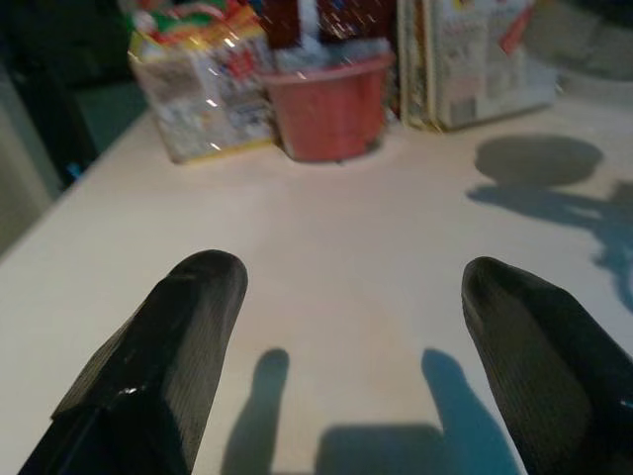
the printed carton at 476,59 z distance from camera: 38.3cm
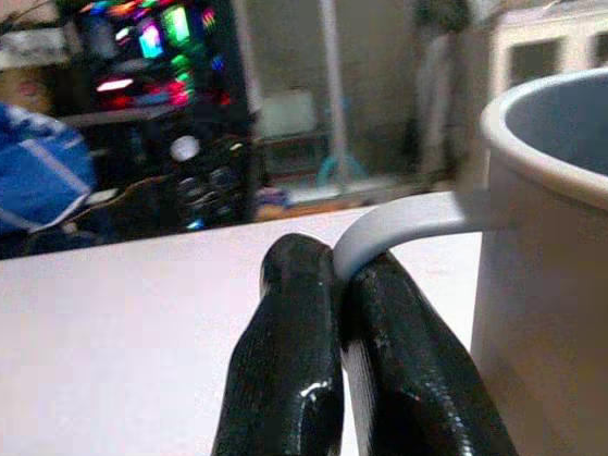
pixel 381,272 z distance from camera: 7.6cm
